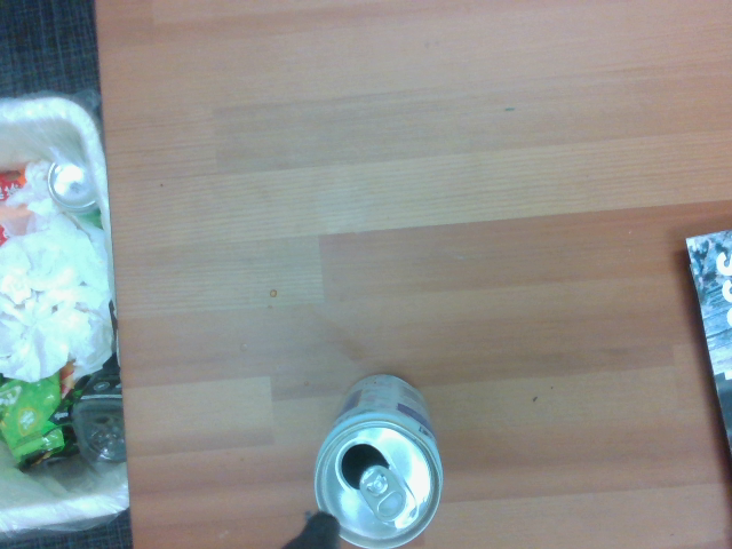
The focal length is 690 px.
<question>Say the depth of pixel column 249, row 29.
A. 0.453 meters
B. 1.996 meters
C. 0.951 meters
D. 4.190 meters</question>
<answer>A. 0.453 meters</answer>
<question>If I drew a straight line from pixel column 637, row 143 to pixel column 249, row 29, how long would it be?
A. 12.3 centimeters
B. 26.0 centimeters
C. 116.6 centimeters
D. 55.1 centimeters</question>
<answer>B. 26.0 centimeters</answer>
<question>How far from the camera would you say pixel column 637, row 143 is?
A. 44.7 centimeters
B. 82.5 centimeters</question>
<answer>A. 44.7 centimeters</answer>
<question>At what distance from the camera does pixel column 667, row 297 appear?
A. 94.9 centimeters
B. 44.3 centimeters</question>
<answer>B. 44.3 centimeters</answer>
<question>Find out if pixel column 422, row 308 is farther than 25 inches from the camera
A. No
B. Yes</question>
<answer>A. No</answer>
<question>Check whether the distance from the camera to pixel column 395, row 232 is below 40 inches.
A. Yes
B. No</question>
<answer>A. Yes</answer>
